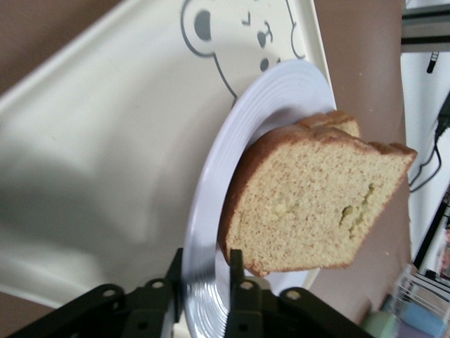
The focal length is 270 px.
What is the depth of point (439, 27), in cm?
31.3
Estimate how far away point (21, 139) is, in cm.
11.9
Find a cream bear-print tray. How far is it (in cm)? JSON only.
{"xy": [110, 129], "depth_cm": 14.5}
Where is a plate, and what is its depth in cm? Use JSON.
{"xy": [292, 91], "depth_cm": 17.5}
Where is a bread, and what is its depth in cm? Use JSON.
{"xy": [311, 188], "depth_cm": 17.8}
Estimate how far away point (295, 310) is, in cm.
10.2
